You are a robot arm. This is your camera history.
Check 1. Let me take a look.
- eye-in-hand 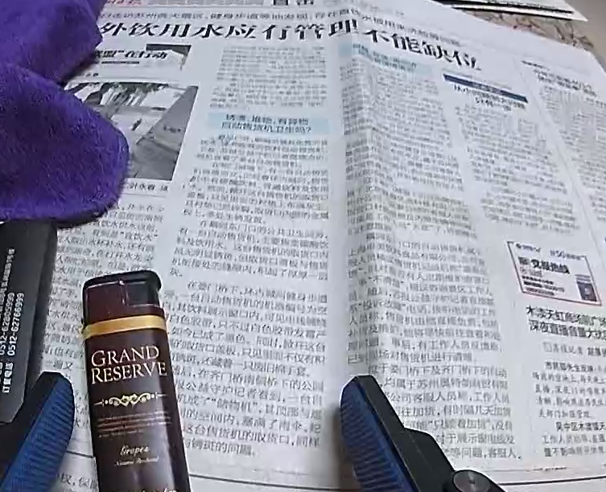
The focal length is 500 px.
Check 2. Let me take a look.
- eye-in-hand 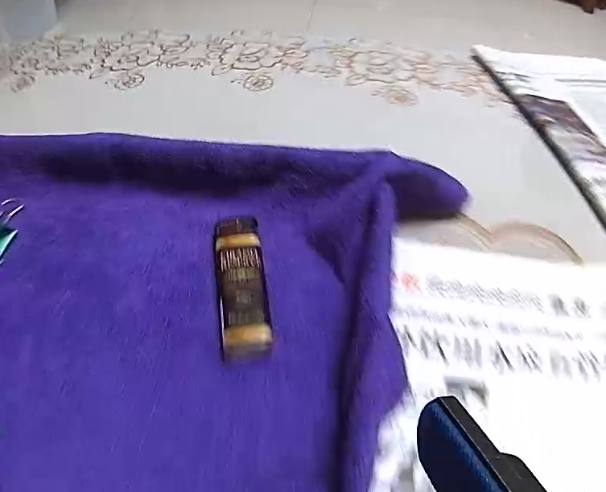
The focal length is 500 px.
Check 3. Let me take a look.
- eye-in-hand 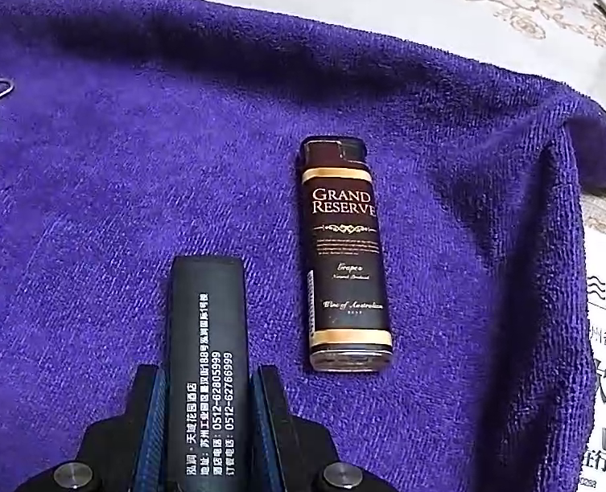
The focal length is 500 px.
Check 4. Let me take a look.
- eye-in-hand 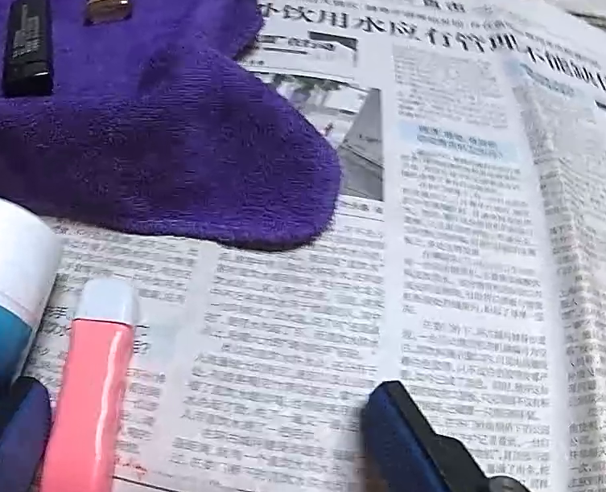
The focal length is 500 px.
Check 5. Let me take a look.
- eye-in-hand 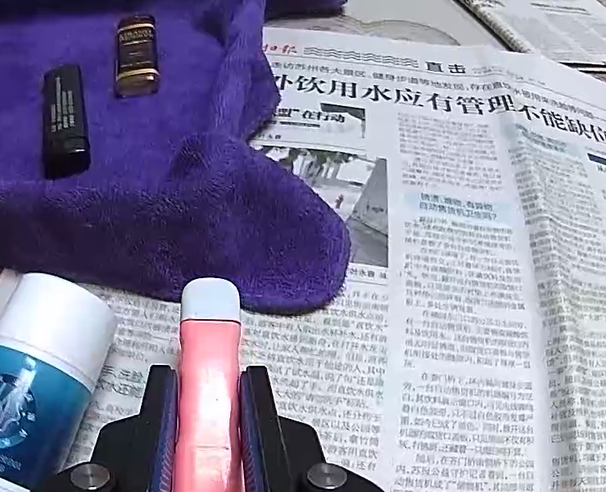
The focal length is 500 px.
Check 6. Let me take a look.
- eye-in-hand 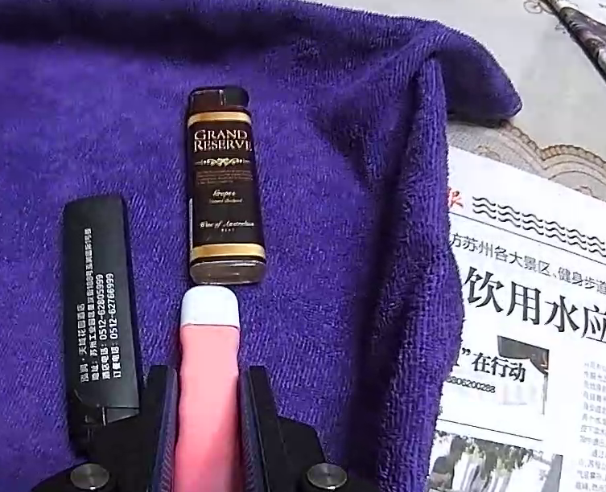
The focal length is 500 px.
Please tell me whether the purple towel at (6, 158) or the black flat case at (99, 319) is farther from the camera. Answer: The purple towel.
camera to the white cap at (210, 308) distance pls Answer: ~5.2 in.
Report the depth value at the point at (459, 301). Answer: ~4.9 in.
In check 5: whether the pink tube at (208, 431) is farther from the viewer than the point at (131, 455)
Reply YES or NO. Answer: YES.
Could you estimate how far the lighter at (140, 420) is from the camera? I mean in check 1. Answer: ~4.4 in.
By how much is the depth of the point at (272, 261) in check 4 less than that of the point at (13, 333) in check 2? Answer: 2.9 in.
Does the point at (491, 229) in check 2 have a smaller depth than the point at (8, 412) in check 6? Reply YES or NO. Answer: NO.
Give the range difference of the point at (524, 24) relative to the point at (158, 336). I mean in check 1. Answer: ~6.8 in.
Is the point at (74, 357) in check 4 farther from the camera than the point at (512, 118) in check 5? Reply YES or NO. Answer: NO.
